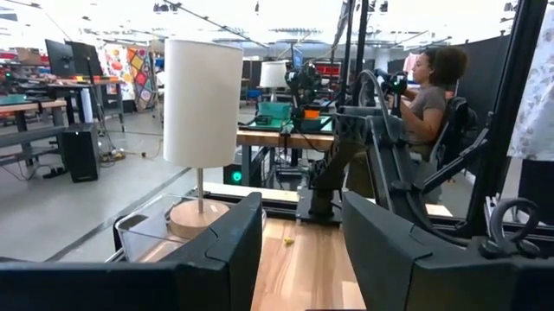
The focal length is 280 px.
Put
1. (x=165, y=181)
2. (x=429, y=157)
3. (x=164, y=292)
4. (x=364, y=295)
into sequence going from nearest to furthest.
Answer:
(x=164, y=292), (x=364, y=295), (x=429, y=157), (x=165, y=181)

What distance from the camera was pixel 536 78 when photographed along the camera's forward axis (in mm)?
2198

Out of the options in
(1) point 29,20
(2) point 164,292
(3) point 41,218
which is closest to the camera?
(2) point 164,292

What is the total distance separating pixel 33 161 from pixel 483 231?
445.4cm

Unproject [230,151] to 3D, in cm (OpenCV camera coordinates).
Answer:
(-10.6, -1.4, 61.9)

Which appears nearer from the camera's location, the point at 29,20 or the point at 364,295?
the point at 364,295

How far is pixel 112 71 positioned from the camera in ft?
17.70

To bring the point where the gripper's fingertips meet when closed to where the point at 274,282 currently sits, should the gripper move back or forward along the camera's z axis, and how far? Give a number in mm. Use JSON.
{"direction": "forward", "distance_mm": 395}

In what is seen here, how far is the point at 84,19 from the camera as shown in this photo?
495.6cm

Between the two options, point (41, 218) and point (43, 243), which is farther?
point (41, 218)

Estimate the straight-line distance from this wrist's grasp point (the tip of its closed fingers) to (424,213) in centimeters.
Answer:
23.9

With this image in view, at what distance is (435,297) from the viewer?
2.12 inches

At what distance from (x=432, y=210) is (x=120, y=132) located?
5.39 m

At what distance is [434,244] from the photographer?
6.6 cm

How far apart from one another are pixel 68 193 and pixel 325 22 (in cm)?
460.0

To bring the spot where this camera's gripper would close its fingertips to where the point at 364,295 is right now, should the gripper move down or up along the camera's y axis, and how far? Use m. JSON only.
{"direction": "down", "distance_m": 0.023}

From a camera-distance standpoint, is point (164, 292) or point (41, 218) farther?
point (41, 218)

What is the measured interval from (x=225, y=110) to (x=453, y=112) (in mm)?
1770

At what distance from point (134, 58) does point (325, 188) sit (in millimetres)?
6086

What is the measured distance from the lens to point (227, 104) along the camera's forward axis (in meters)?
0.58

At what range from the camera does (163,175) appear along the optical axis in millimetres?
3441

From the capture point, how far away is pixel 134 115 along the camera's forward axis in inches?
242.37

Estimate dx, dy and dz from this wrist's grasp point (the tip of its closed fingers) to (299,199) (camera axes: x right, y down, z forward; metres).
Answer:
(0.047, 0.100, 0.685)

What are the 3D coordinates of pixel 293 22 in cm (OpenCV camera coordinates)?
(25.4, -242.9, 498.7)

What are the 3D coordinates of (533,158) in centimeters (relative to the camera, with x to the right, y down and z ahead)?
(194.7, 0.6, 211.9)

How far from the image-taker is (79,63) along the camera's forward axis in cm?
383.8

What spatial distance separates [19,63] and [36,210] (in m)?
2.84
